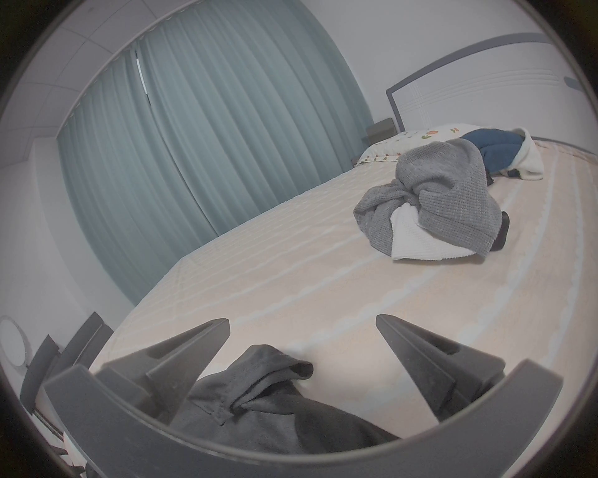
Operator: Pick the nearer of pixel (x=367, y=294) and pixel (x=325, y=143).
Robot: Pixel (x=367, y=294) sits closer.
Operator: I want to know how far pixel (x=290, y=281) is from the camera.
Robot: Looks like 0.255 metres.
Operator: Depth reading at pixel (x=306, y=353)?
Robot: Roughly 0.139 metres.
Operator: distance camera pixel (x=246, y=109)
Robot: The camera is 1.004 metres from pixel (x=246, y=109).
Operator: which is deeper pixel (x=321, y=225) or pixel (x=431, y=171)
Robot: The more distant is pixel (x=321, y=225).
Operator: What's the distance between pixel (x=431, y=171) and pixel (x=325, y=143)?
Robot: It comes to 1.259 metres.
